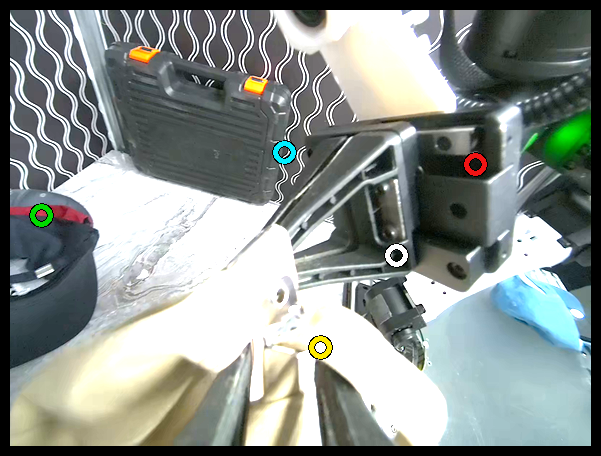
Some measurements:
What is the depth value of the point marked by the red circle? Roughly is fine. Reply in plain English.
The point marked by the red circle sits about 4 in away.
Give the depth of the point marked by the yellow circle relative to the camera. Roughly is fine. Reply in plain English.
The depth is 3 in.
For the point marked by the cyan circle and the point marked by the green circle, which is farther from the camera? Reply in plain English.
The point marked by the cyan circle is further.
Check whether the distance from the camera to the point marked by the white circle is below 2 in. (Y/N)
N
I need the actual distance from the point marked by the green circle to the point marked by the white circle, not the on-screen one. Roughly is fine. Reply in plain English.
They're about 23 in apart.
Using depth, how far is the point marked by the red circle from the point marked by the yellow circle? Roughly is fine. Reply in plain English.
Straight line: 4 in.
